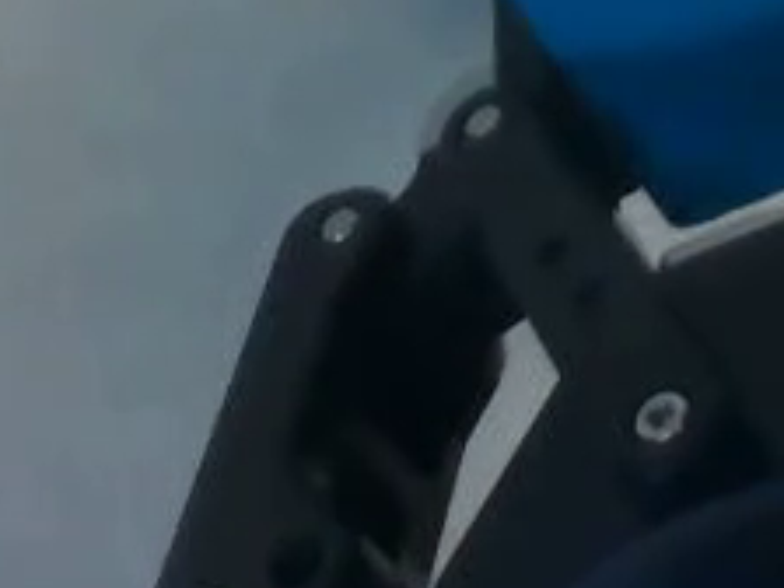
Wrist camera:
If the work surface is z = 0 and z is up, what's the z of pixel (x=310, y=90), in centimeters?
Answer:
Approximately 0.0 centimeters.
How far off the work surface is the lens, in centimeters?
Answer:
Approximately 24.1 centimeters.
